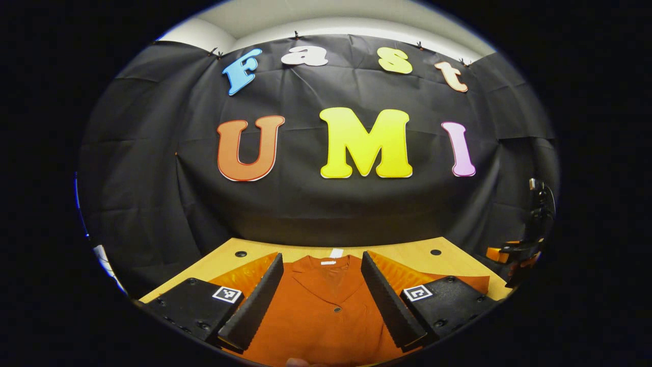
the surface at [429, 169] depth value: 59.1 cm
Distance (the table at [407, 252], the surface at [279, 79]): 106.8 cm
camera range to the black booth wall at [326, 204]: 62.9 cm
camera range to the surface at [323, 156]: 60.8 cm
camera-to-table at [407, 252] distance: 57.8 cm
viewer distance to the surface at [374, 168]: 60.1 cm
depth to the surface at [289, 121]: 61.2 cm
